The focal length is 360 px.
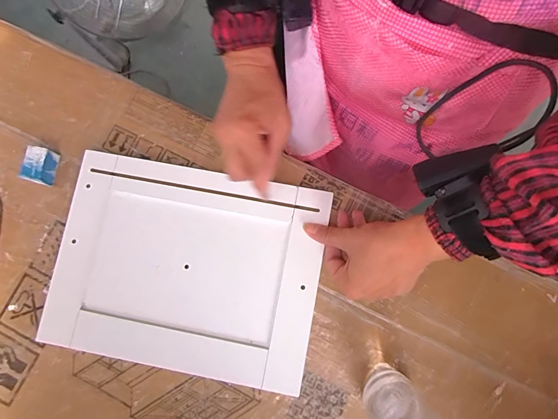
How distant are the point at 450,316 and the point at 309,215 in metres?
0.18

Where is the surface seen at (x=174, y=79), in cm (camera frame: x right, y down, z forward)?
(-38.8, -48.2, 133.0)

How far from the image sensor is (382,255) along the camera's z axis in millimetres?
322

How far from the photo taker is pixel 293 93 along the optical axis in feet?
1.35

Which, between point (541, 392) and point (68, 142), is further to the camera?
point (68, 142)

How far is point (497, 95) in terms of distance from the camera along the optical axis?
0.34 metres

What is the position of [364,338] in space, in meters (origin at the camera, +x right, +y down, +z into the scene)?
(0.092, 0.138, 0.384)

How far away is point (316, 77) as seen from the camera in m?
0.40

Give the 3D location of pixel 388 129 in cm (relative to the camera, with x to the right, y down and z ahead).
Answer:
(13.1, -9.6, 42.8)

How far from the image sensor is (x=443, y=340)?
1.239 ft

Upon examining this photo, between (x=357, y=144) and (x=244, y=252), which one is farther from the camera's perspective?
(x=357, y=144)

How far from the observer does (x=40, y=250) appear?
0.41m

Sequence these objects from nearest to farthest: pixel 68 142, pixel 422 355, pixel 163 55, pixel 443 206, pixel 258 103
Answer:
1. pixel 443 206
2. pixel 258 103
3. pixel 422 355
4. pixel 68 142
5. pixel 163 55

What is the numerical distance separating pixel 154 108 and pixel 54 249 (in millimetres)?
201

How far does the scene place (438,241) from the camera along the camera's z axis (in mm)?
288

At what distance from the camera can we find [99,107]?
439 millimetres

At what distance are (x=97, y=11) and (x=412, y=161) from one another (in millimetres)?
1186

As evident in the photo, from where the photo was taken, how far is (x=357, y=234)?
34.4cm

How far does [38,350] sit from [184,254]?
190mm

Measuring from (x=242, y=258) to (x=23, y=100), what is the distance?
337 mm

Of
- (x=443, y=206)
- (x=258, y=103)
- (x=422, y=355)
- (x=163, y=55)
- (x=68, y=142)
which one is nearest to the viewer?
(x=443, y=206)

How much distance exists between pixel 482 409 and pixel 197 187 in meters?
0.38

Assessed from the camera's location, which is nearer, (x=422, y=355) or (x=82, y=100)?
(x=422, y=355)
